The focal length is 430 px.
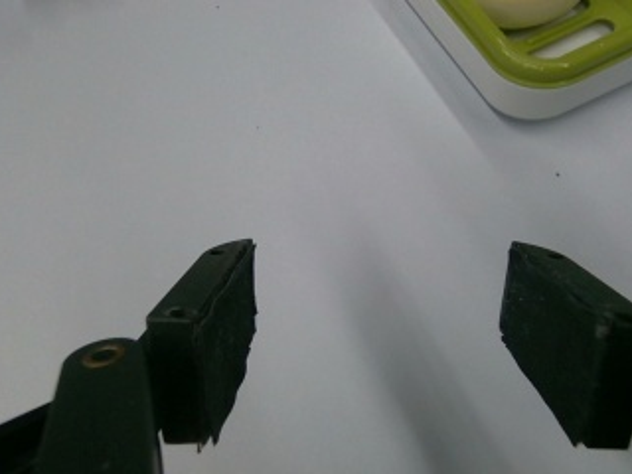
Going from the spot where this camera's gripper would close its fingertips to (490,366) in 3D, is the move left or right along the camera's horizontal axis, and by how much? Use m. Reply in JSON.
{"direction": "right", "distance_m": 0.048}

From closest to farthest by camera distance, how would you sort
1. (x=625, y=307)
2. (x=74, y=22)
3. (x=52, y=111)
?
(x=625, y=307) < (x=52, y=111) < (x=74, y=22)

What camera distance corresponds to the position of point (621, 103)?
175 mm

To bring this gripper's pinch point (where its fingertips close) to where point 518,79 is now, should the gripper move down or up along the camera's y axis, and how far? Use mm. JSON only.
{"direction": "up", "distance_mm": 66}

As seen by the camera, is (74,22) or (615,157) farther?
(74,22)

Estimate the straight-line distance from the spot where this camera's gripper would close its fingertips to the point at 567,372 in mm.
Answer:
52

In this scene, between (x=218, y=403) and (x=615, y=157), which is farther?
(x=615, y=157)

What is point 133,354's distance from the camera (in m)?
0.07

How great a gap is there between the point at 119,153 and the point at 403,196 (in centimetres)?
15.1

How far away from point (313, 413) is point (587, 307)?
11.3 centimetres

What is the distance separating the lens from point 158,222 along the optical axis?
207 mm

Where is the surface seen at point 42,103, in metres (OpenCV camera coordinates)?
(-0.161, -0.079, 0.260)

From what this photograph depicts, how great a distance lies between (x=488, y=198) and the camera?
17.3 centimetres

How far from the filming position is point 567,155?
6.77 inches

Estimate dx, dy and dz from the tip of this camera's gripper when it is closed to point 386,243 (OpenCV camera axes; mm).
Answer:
(15, -4, 64)

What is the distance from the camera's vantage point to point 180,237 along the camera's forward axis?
0.20 m

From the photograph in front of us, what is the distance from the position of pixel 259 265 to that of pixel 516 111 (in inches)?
4.93

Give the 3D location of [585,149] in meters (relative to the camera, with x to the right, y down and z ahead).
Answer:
(0.112, -0.036, 0.171)

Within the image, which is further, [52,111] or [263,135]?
[52,111]

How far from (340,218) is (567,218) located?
0.297ft

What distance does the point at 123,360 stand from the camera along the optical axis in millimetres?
68

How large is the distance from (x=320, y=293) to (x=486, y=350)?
0.217ft

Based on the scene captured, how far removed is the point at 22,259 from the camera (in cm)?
21.8

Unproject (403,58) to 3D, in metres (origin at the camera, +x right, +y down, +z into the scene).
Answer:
(0.044, -0.089, 0.211)

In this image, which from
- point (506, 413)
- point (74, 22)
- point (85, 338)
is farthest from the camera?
point (74, 22)

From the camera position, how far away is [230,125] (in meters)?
0.22

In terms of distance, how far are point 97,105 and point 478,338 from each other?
23.4cm
